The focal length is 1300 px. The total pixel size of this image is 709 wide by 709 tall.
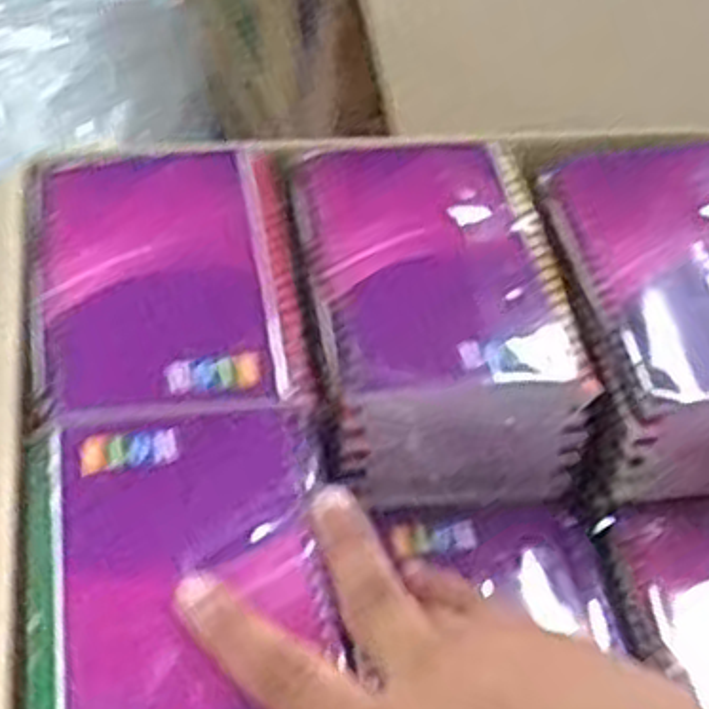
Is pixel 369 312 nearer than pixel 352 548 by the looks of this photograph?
No

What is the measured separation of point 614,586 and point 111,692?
190 mm

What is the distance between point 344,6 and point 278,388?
278 millimetres

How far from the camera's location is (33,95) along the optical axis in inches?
31.00

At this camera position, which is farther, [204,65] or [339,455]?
[204,65]

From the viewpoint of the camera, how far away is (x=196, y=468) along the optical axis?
0.412 metres

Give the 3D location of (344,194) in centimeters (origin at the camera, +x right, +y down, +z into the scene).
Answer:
(-0.4, -6.0, 49.4)

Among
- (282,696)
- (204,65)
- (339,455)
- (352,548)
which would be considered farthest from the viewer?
(204,65)

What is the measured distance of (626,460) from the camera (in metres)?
0.462

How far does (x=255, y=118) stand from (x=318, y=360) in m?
0.417

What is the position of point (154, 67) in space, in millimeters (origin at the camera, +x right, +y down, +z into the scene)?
(-121, -173, 799)

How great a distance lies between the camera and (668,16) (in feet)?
2.930

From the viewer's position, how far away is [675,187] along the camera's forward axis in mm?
520

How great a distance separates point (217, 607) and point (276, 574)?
34mm

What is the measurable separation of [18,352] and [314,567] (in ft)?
0.436

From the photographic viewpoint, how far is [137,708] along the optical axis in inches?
14.26

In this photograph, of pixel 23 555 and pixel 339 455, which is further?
pixel 339 455

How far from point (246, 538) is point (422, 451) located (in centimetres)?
8.8

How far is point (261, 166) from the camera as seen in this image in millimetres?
515

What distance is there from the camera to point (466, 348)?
44.6 centimetres

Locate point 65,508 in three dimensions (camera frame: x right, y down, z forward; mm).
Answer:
(-90, 48, 400)

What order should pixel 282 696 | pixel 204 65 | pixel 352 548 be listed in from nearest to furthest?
pixel 282 696
pixel 352 548
pixel 204 65

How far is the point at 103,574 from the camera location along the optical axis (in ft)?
1.272
